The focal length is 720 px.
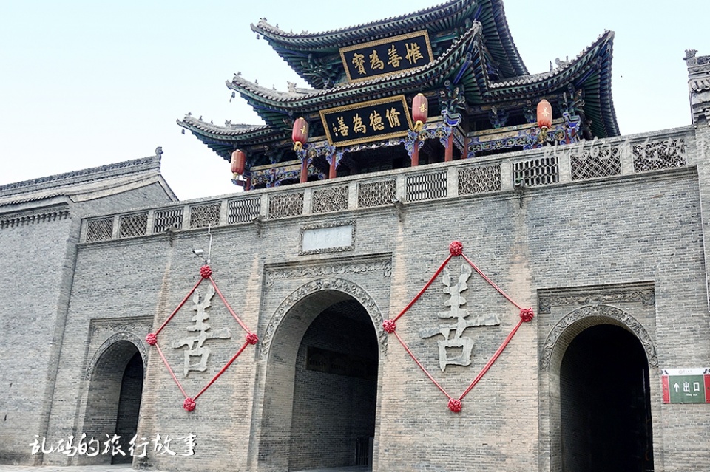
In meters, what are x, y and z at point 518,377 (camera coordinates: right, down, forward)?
(2.42, 2.08, 10.57)

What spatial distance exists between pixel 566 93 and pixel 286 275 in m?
6.78

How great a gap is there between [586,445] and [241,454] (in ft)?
19.3

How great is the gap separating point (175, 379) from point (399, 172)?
5.74m

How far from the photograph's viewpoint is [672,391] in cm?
949

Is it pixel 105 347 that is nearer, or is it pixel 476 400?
pixel 476 400

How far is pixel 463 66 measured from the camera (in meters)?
13.9

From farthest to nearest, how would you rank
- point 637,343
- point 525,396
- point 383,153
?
point 383,153, point 637,343, point 525,396

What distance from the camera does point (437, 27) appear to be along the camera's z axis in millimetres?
15531

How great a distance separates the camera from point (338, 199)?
42.9 feet

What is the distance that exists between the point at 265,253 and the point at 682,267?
710cm

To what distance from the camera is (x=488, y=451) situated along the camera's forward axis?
34.4 feet

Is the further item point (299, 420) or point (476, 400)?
point (299, 420)

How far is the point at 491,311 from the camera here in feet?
36.3

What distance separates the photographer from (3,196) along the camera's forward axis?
20078 millimetres

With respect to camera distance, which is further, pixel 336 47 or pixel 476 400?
pixel 336 47

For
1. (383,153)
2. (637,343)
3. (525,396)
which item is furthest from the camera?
(383,153)

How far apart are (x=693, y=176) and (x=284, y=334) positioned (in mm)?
7293

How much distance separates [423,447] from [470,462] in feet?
2.54

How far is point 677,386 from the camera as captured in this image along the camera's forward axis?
31.1 feet

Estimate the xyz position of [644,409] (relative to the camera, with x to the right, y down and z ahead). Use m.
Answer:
(5.47, 3.28, 13.54)

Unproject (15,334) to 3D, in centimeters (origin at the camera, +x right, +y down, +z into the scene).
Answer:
(-732, 213, 1543)

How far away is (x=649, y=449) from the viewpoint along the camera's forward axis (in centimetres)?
1303
